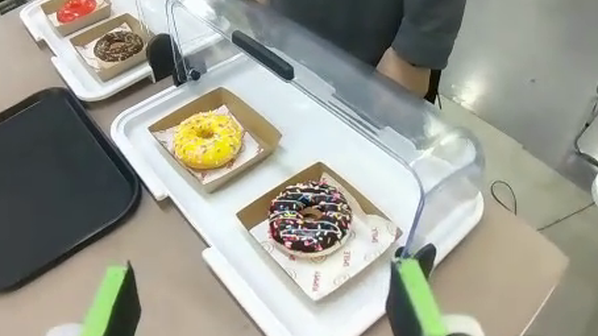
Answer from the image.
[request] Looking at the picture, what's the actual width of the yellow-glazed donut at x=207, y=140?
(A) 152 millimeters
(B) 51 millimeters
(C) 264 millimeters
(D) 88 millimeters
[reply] D
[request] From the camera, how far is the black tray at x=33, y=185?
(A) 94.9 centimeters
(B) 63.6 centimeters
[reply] B
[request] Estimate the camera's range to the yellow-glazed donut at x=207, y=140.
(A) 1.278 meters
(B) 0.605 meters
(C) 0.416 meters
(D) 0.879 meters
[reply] B
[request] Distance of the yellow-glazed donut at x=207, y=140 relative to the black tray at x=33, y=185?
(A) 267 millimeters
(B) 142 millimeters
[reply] A
